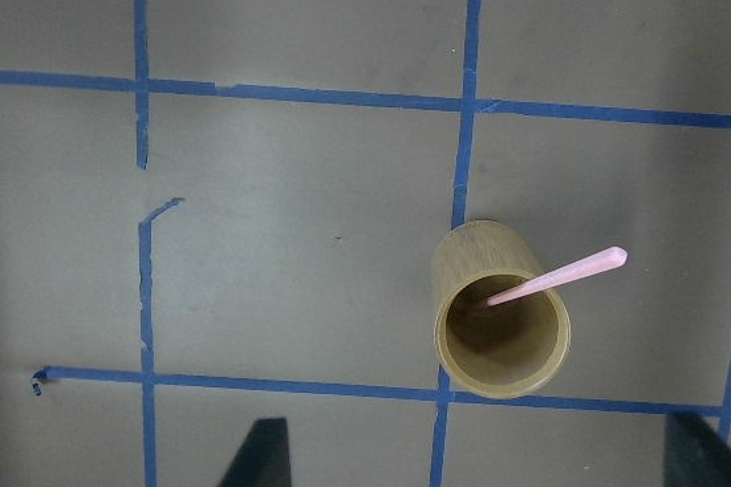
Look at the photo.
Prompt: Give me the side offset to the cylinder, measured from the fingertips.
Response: 3.9 centimetres to the right.

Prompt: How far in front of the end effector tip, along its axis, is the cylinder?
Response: 26.2 centimetres ahead.

